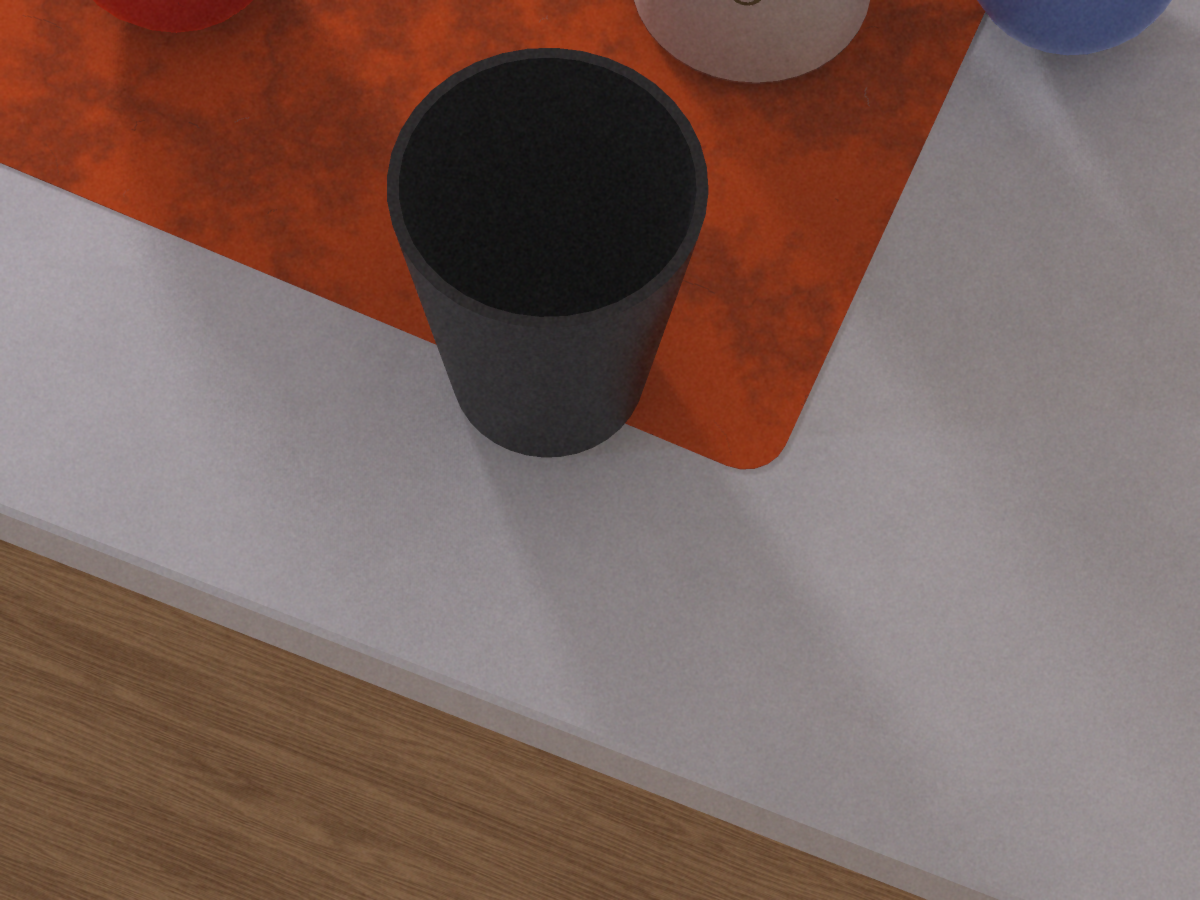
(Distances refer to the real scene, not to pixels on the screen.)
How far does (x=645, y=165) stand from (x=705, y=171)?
36mm

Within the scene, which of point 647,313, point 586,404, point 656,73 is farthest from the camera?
point 656,73

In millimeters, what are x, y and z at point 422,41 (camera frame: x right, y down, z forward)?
(-54, -125, 744)

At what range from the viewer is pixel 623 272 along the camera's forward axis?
683mm

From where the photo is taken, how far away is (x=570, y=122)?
640mm

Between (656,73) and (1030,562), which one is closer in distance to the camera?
(1030,562)

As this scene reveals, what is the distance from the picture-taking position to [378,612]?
66.9 centimetres

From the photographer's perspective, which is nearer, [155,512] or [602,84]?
[602,84]

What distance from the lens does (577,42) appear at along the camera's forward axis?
0.744m

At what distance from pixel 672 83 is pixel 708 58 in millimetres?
17

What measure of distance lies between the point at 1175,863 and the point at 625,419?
19.2 cm

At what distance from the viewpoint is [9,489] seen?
68.2 centimetres

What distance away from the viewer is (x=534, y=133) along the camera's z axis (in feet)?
2.115

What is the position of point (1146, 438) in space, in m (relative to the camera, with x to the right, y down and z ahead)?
(0.156, -0.003, 0.695)

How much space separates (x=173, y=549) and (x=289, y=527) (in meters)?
0.033

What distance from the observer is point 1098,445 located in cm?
69.3

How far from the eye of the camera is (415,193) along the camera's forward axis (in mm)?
623

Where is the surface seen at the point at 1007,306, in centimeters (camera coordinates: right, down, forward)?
(11.9, -4.2, 71.1)

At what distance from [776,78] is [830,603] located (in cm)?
16.6

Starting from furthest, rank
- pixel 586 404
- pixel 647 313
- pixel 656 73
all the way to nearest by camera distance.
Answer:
1. pixel 656 73
2. pixel 586 404
3. pixel 647 313

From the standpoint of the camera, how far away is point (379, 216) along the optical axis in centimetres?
71.9

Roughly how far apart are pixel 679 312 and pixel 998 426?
0.098m

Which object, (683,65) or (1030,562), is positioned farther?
(683,65)
